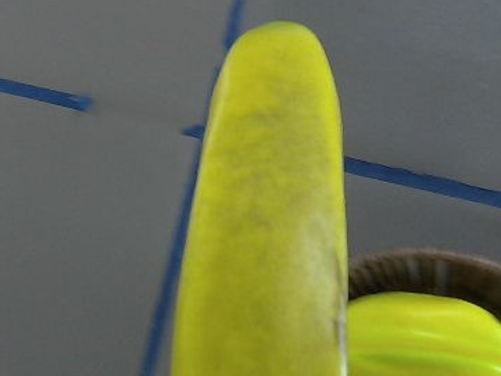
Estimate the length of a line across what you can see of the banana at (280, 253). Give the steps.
Physical size ≈ 3.2 cm
Edge pixels: (185, 253), (346, 253)
Apparent size = 346 - 185 = 161 px
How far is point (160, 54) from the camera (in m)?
0.457
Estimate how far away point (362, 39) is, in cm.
41.9
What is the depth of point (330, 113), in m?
0.147
